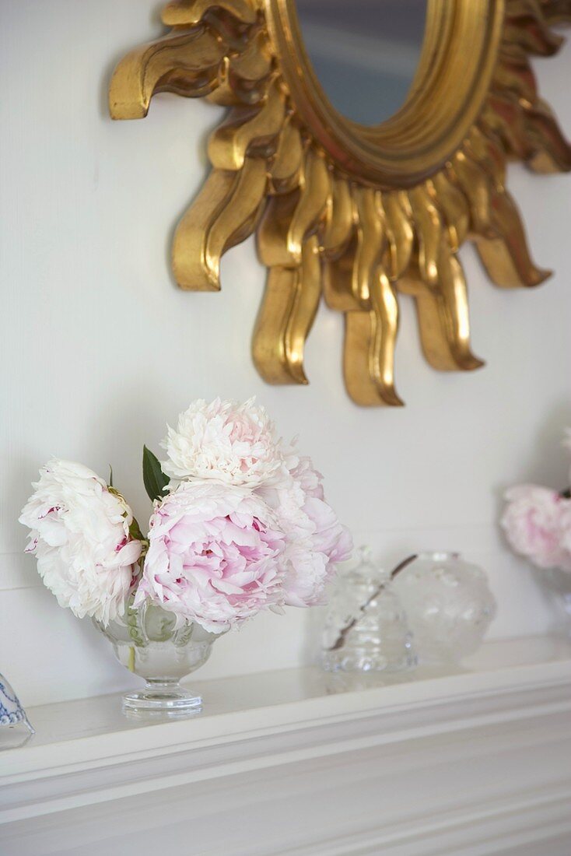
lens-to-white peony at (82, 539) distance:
1.3 m
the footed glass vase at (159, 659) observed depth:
1.3 m
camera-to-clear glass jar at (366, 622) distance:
1.5 m
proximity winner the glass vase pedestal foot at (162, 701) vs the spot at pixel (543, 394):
The glass vase pedestal foot at (162, 701)
